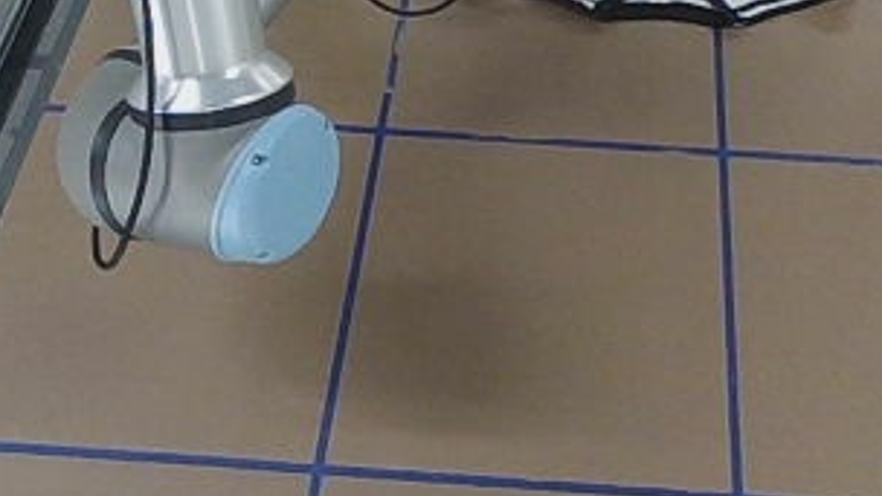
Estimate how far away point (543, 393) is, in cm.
106.5
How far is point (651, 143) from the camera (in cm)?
124.6
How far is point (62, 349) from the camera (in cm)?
109.4
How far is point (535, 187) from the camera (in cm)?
121.0
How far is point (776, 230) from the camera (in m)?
1.182
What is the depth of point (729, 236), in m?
1.178
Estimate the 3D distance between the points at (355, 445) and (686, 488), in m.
0.319
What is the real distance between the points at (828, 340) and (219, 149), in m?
0.671
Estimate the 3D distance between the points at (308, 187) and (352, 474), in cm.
36.9
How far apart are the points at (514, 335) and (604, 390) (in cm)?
10.9
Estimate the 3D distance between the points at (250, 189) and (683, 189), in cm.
61.2
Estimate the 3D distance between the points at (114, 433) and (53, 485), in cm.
6.9
